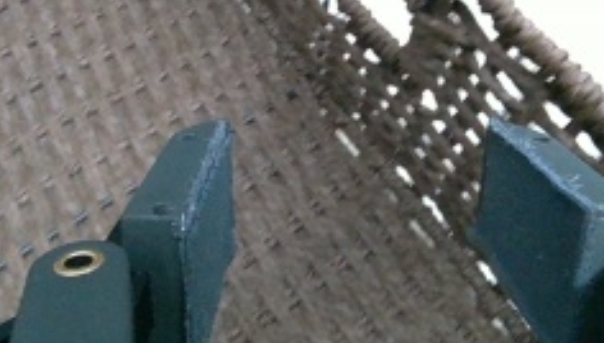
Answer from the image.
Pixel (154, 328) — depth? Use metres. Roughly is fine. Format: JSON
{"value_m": 0.08}
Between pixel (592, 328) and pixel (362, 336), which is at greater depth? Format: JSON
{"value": "pixel (362, 336)"}
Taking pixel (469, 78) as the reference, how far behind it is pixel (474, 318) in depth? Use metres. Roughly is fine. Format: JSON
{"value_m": 0.05}
